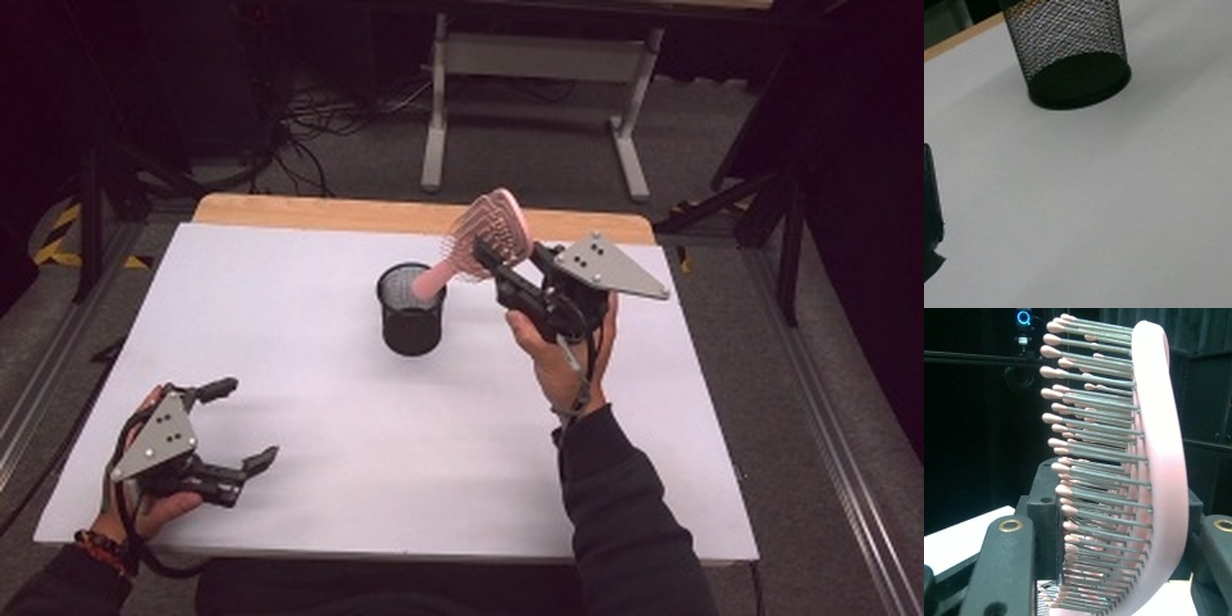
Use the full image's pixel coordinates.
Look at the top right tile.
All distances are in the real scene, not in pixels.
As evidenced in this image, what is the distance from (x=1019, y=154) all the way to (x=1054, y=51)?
0.077 metres

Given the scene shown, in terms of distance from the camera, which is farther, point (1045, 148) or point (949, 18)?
point (949, 18)

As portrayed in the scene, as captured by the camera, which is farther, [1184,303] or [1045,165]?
[1045,165]

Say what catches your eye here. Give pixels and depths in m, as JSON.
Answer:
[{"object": "cup", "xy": [1070, 30], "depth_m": 0.288}]

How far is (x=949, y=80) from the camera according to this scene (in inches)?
16.31

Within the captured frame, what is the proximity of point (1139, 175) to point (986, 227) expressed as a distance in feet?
0.291

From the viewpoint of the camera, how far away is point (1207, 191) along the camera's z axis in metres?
0.213

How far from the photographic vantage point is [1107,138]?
27.3cm

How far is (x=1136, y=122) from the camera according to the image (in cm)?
28.0

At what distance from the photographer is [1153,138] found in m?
0.262

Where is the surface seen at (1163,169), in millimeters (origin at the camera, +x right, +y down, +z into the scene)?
(49, 9, 236)

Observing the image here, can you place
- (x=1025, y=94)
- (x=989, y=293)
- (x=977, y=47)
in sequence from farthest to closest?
(x=977, y=47), (x=1025, y=94), (x=989, y=293)

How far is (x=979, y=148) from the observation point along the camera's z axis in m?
0.298

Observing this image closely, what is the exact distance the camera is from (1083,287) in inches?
7.19

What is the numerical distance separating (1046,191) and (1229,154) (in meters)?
0.106

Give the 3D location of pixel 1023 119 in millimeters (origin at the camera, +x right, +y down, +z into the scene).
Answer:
(-40, -25, 319)

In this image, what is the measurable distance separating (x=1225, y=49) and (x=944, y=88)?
25.1 cm

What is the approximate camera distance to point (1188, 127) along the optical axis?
26.4cm
